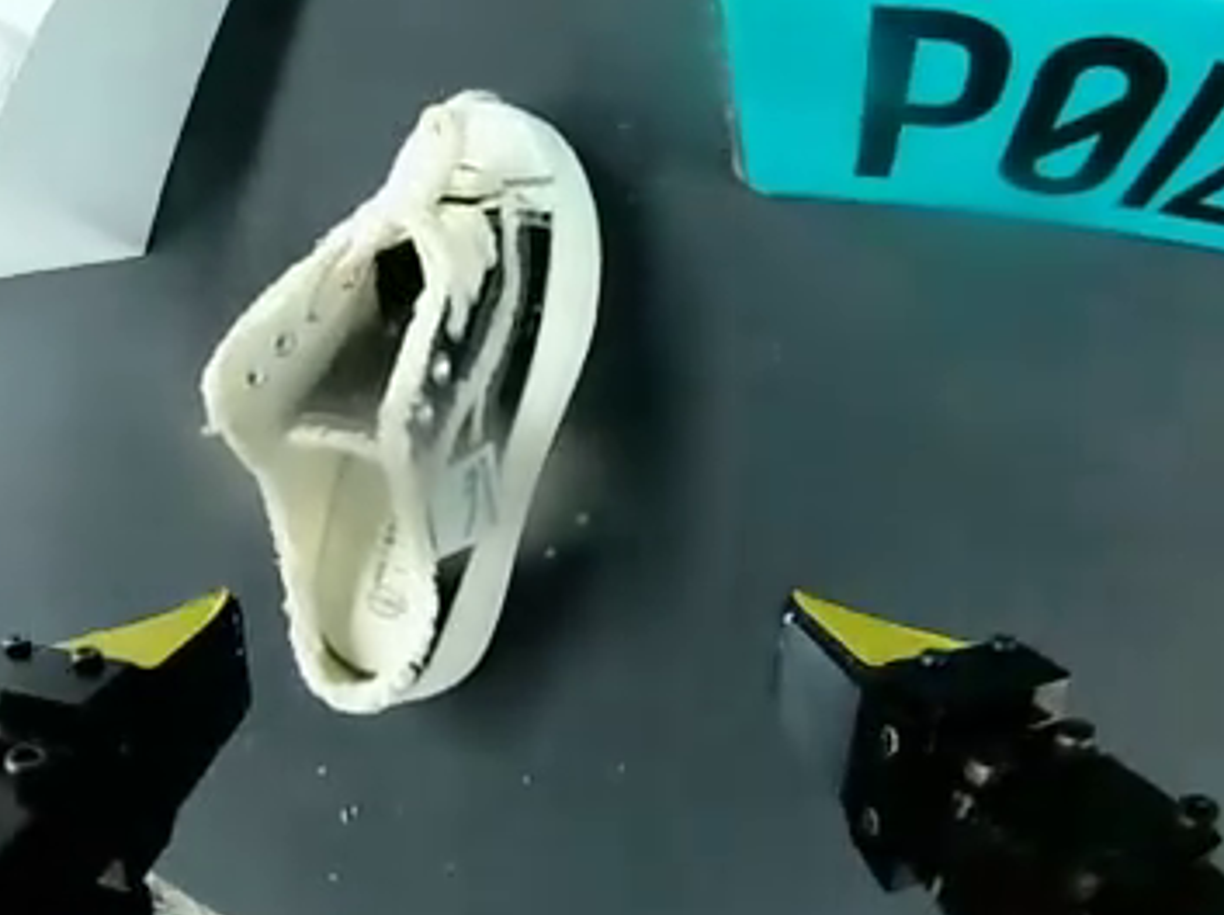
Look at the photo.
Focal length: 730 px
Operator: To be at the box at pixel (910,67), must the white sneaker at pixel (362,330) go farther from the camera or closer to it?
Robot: Closer
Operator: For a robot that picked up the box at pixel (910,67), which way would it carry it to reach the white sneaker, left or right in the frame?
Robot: Left
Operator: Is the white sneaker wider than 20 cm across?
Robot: No
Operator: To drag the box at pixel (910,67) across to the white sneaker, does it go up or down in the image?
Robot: Down
